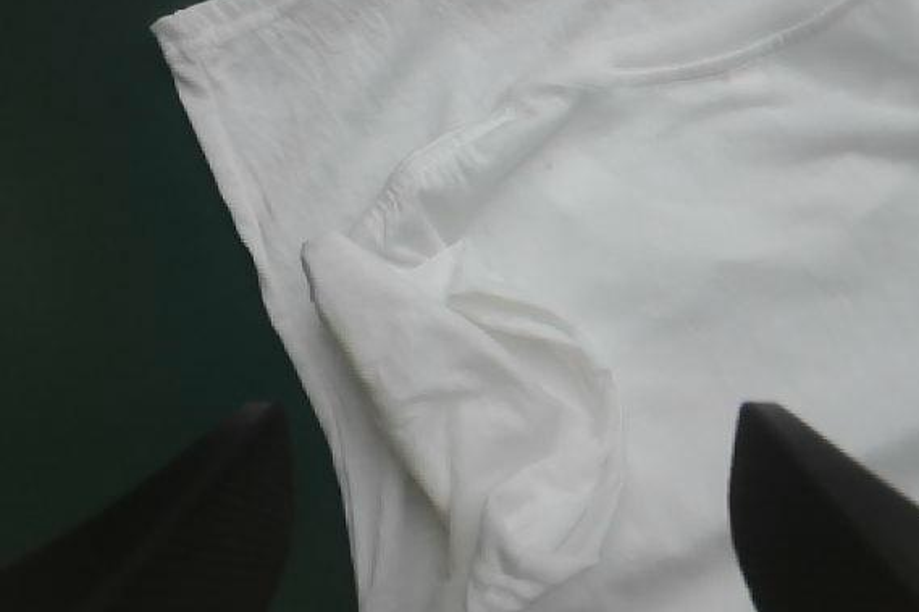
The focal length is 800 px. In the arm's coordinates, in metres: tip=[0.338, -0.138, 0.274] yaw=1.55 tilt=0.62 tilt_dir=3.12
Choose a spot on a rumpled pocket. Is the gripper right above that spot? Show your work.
Rumpled pocket: at (486, 436)
Going straight down, the gripper lands at: (518, 460)
Gap right in the image ≈ -0.011 m
Gap up in the image ≈ 0.008 m
Image right, in the arm's axes = (cos(yaw), sin(yaw)) = (cos(1.55), sin(1.55)) = (0.021, 1.000)
Image up, in the arm's axes = (-sin(yaw), cos(yaw)) = (-1.000, 0.021)
Move = gap right × image right + gap up × image up = -0.011 × (0.021, 1.000) + 0.008 × (-1.000, 0.021) = (-0.008, -0.011) m
Goal = tip + move = (0.338, -0.138) + (-0.008, -0.011) = (0.330, -0.149) m
Distance to move = √((-0.008)² + (-0.011)²) = 0.014 m
Lined up (within 0.02 m)? 0.014 < 0.02, so yes
